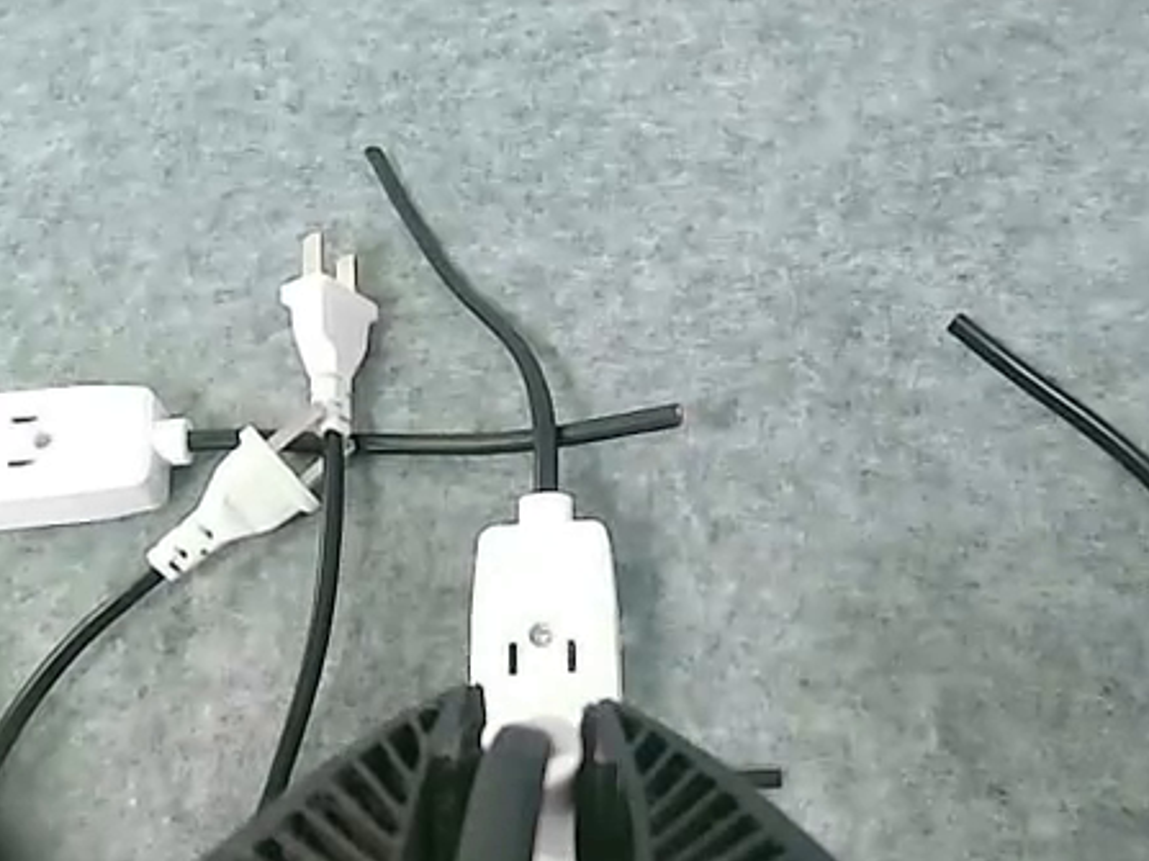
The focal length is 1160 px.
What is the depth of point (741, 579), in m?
0.254
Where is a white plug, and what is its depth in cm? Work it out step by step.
Location: (50, 453)
Edges: (55, 390), (67, 523)
Apparent span = √((67 - 55)² + (523 - 390)²) = 134 px
Physical span ≈ 3.2 cm
Depth = focal length × physical span / apparent span = 1160 × 3.2 / 134 = 27.7 cm
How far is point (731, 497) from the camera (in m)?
0.262
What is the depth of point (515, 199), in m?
0.308
